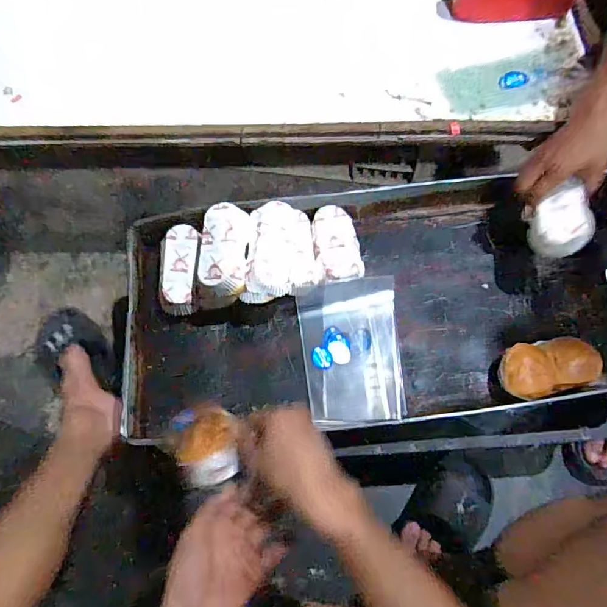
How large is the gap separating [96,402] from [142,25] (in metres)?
0.702

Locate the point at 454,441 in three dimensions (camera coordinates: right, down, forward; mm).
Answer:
(244, 223, 705)

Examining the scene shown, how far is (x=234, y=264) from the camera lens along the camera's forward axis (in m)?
0.643

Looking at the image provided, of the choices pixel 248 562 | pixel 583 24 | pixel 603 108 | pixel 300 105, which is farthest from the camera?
pixel 583 24

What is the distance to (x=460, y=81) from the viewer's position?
30.84 inches

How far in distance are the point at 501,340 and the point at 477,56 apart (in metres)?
0.515

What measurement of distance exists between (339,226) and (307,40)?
374mm

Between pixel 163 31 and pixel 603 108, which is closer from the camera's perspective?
pixel 603 108

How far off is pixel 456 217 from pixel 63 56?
77.1 cm

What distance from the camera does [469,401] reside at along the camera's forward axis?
645 mm

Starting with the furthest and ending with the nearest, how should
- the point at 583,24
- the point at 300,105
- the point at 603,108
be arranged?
1. the point at 583,24
2. the point at 300,105
3. the point at 603,108

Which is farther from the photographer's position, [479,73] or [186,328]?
[479,73]

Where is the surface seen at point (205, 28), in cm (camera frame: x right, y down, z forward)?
(-17.8, -49.9, 82.8)

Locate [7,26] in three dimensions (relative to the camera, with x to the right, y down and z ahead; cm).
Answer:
(-55.5, -51.7, 85.3)

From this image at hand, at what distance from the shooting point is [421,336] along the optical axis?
68.8cm

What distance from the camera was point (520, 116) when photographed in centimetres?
73.4

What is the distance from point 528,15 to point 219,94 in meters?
0.604

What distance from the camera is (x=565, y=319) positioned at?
70.1 centimetres

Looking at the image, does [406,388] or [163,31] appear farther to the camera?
[163,31]

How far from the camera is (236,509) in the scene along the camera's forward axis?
0.408 meters

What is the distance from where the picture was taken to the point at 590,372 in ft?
2.103

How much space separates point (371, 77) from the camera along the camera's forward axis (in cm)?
78.7

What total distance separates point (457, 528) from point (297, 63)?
82.4cm
